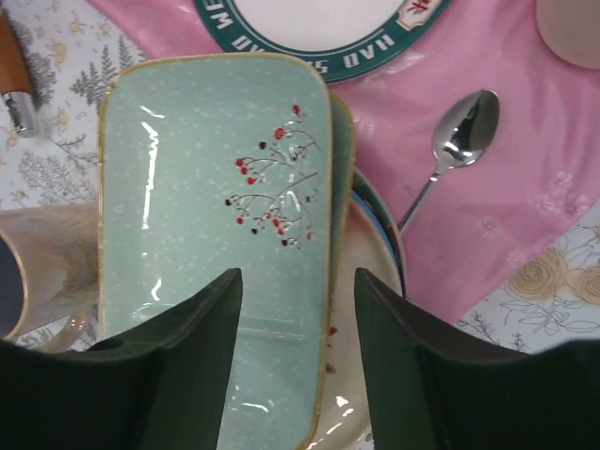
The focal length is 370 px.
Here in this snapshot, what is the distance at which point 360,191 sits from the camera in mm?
249

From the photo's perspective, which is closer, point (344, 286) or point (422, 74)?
point (344, 286)

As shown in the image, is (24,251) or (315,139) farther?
(24,251)

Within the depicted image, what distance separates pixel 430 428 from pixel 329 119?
5.59 inches

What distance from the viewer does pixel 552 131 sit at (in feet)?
0.767

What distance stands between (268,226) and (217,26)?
0.542 ft

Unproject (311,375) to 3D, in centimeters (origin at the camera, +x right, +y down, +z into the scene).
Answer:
(0.6, 8.0, 19.7)

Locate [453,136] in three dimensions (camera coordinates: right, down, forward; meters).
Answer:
(0.102, -0.059, 0.246)

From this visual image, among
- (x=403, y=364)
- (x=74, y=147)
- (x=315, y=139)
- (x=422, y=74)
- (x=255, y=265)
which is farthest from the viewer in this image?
(x=74, y=147)

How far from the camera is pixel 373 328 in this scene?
0.107 m

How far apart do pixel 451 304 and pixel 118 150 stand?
23.5 centimetres

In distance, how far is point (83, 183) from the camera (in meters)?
0.342

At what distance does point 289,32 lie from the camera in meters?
0.269

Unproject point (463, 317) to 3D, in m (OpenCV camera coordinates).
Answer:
(0.122, 0.069, 0.273)

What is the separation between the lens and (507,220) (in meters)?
0.244

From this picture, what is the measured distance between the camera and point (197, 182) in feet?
0.702

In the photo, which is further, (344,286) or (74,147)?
(74,147)

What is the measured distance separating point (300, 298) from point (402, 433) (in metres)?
0.125

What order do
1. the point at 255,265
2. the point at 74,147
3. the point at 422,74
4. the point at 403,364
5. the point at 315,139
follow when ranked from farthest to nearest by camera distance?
the point at 74,147 > the point at 422,74 > the point at 255,265 > the point at 315,139 > the point at 403,364

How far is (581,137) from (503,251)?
0.278ft

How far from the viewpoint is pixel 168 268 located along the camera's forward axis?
0.735 feet

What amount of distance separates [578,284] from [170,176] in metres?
0.278

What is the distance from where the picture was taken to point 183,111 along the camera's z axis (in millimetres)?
207
